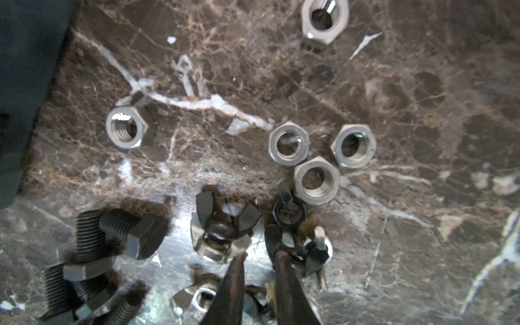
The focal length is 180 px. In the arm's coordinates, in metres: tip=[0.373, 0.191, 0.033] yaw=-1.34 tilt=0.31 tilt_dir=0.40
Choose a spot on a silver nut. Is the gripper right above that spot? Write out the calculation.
Silver nut: at (356, 133)
Where the gripper would land: (262, 240)
Error right in the picture ≈ 0.050 m
Error up in the picture ≈ 0.063 m
Picture right, in the arm's axes = (cos(yaw), sin(yaw)) = (cos(-1.34), sin(-1.34)) = (0.229, -0.973)
Picture up, in the arm's axes = (-sin(yaw), cos(yaw)) = (0.973, 0.229)
Move = error right * picture right + error up * picture up = 0.050 * (0.229, -0.973) + 0.063 * (0.973, 0.229) = (0.073, -0.034) m
Goal = tip + move = (0.373, 0.191) + (0.073, -0.034) = (0.446, 0.157) m
Distance to move = sqrt(0.073^2 + (-0.034)^2) = 0.081 m
Lined up (within 0.02 m)? 0.081 >= 0.02, so no
